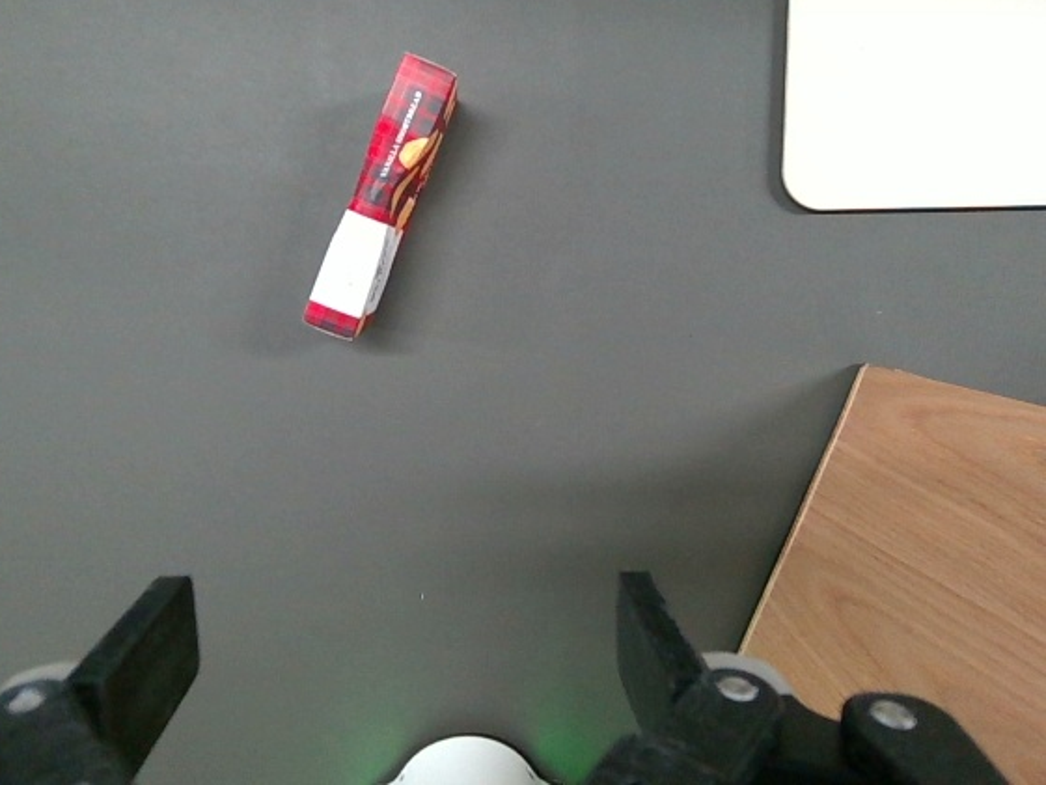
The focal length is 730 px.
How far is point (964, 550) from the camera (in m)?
0.466
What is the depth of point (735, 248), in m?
0.628
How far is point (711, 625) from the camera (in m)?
0.671
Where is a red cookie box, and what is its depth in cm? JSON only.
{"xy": [385, 198], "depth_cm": 52.2}
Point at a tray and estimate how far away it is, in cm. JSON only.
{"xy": [916, 41], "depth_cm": 61.0}
